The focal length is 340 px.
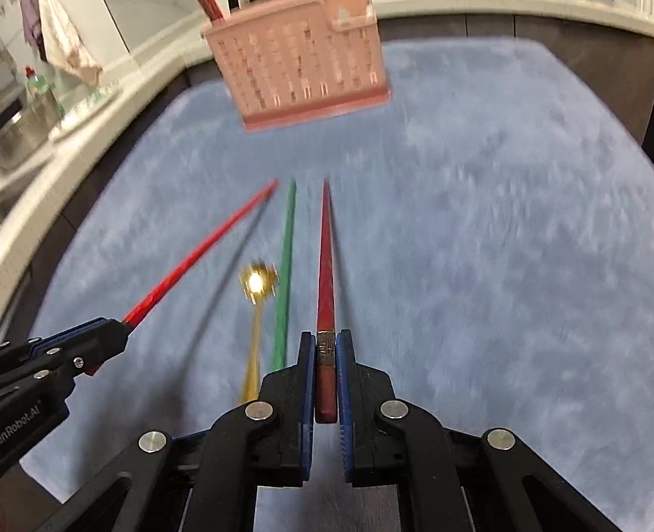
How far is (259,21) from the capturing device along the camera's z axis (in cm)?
28.3

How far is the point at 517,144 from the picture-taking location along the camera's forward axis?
0.276 meters

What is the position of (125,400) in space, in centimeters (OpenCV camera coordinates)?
(-15.7, 10.6, 22.1)

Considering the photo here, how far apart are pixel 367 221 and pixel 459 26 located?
0.642m

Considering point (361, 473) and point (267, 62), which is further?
point (267, 62)

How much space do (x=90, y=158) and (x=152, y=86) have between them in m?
0.247

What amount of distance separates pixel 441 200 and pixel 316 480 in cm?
21.8

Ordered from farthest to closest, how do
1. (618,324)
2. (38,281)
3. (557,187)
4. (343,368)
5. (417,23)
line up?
(417,23) > (38,281) > (557,187) > (618,324) > (343,368)

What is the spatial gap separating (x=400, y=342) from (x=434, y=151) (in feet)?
0.615

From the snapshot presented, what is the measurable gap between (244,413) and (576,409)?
0.182m

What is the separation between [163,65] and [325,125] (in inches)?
21.42

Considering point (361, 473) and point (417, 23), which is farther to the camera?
point (417, 23)

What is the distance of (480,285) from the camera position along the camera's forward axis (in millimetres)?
209

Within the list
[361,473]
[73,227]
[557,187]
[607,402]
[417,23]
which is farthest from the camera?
[417,23]

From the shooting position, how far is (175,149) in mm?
431

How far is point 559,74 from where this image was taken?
34.3 centimetres

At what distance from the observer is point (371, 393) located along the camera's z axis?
8.3cm

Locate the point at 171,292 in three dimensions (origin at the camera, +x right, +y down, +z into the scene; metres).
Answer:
(-0.133, 0.023, 0.274)

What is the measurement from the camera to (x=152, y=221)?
0.344 m

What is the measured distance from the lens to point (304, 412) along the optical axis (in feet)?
0.255

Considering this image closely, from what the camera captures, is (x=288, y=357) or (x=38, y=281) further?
(x=38, y=281)

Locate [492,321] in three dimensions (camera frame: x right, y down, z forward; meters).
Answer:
(0.101, 0.034, 0.192)

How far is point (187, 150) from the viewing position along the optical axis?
0.420 m
